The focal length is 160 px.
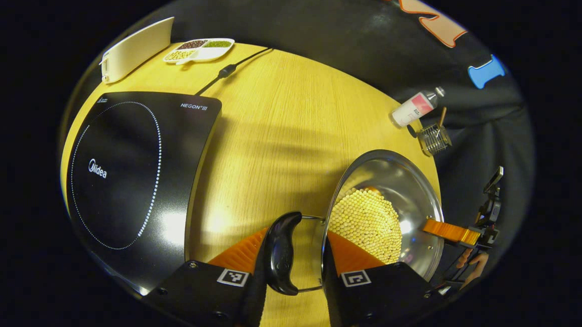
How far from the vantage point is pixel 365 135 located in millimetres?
298

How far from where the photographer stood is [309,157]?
9.15 inches

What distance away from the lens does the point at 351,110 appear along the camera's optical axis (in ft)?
1.02

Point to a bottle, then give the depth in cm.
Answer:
[417, 107], 27.7 cm

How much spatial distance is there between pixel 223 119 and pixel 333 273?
0.767ft

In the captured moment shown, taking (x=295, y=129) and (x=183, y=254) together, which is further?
(x=295, y=129)

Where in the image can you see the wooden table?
(286, 122)

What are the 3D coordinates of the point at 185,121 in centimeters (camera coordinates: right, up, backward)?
(-10.9, 4.9, -13.5)

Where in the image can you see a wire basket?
(434, 138)

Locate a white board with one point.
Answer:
(136,46)

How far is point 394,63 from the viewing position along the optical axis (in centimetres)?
29.4

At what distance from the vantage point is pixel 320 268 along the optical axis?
3.45 inches

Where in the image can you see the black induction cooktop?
[125,172]

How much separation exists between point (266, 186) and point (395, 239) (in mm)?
233

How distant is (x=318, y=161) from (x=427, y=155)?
459mm

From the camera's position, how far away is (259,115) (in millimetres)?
231

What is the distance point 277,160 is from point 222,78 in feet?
0.66

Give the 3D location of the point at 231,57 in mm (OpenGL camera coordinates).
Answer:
(-134, 265, -261)

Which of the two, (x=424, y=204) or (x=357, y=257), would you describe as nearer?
(x=357, y=257)

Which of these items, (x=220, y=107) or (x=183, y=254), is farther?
(x=220, y=107)

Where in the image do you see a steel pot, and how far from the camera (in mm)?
[396, 182], 211 mm

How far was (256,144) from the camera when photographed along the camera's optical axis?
21.2 centimetres

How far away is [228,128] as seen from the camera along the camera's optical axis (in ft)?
0.68
